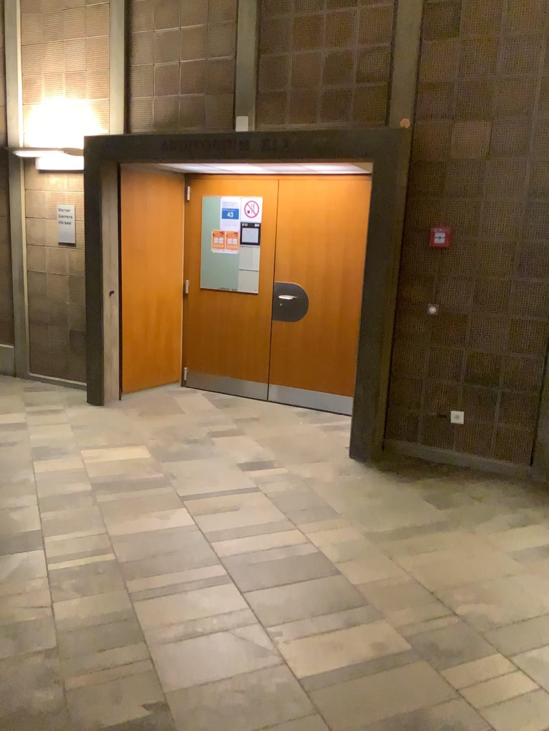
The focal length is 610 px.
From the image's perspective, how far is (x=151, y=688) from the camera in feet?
6.66

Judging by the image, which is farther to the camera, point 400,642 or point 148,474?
point 148,474

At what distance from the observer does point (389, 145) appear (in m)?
3.98

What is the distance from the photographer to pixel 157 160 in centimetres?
477

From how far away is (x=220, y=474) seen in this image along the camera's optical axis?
3932 mm

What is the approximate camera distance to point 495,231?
4.03 metres

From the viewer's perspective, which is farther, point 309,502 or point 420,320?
point 420,320

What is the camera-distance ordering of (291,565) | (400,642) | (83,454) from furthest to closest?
(83,454) → (291,565) → (400,642)

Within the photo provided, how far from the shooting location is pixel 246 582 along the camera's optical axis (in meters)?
2.69

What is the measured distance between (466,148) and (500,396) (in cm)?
169

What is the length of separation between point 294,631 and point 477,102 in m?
3.39

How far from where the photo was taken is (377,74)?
420 centimetres

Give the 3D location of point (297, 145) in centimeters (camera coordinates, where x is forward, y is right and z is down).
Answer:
(421, 17, -147)

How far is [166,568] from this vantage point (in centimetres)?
276

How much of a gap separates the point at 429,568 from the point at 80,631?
1597 mm

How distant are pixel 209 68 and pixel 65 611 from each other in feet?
13.2

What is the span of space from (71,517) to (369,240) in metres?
2.53

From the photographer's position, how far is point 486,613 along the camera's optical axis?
2566mm

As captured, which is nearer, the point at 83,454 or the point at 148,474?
the point at 148,474

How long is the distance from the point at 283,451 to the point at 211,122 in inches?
104

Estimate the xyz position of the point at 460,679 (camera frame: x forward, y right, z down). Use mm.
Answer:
(2164, 667, 1151)

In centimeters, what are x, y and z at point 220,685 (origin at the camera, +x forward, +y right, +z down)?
(206, -18, 112)

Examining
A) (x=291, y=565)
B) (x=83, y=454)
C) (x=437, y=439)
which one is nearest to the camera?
(x=291, y=565)
